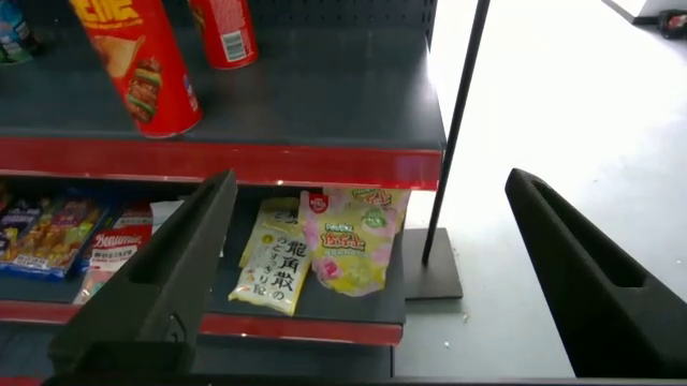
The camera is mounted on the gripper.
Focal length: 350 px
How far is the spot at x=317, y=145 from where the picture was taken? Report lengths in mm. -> 337 mm
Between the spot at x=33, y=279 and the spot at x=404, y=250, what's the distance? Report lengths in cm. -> 103.5 cm
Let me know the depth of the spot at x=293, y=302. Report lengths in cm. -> 65.2 cm
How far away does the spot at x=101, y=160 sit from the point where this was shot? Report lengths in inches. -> 14.2 in
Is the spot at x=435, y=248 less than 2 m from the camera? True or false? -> true
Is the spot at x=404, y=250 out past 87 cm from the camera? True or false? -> true
